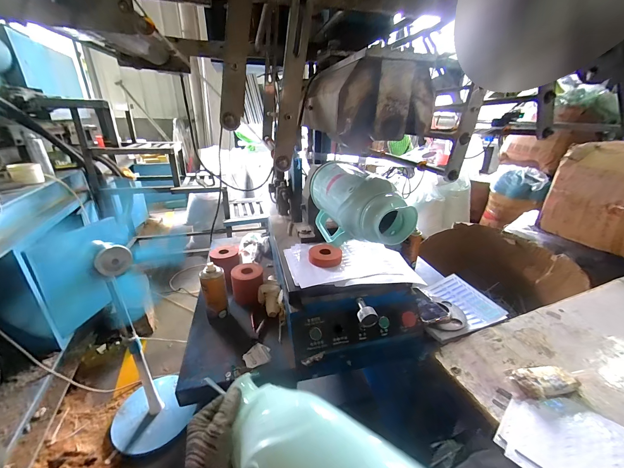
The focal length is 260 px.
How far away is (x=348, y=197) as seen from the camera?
0.532 m

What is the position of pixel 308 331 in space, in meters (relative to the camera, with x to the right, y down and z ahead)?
(-0.008, 0.239, 0.639)

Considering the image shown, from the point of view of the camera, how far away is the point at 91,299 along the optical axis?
4.350 ft

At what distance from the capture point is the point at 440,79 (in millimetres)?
866

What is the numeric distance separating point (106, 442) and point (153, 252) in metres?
1.474

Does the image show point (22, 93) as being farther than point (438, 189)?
No

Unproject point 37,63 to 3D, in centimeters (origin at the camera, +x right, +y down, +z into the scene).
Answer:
(-176.9, -109.5, 169.4)

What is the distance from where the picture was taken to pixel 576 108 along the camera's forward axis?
1.704 meters

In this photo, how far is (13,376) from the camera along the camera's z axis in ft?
3.413

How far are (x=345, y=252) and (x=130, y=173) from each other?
1980 mm

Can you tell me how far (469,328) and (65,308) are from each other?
5.350 ft

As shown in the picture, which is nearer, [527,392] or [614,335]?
[527,392]

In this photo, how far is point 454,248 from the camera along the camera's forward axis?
1449mm

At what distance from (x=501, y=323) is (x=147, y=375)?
1282mm

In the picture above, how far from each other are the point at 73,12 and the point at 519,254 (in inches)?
64.16

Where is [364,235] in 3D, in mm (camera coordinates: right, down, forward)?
(101, 2, 507)

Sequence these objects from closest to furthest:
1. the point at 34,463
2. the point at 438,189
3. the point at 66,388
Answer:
1. the point at 34,463
2. the point at 66,388
3. the point at 438,189

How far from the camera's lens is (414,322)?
2.303ft

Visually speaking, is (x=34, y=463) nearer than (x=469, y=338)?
No

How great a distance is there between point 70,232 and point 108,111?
0.707 m

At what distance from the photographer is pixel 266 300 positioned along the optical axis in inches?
32.27

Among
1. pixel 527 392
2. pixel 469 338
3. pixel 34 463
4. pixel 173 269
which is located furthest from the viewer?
pixel 173 269

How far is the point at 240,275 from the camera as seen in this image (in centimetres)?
82.2
